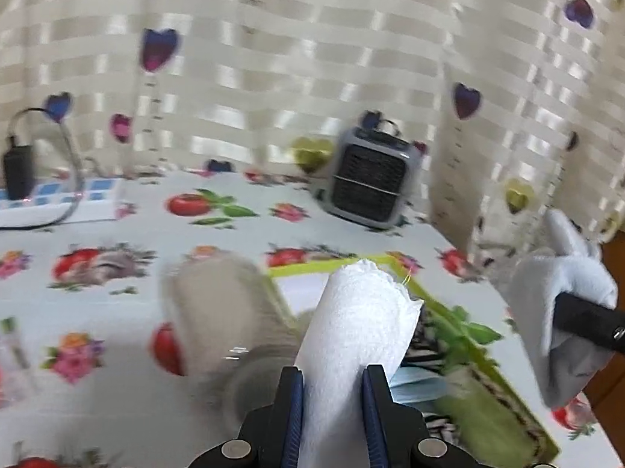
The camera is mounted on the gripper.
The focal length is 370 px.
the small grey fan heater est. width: 117 millimetres
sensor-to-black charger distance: 331 millimetres
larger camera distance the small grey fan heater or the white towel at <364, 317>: The small grey fan heater
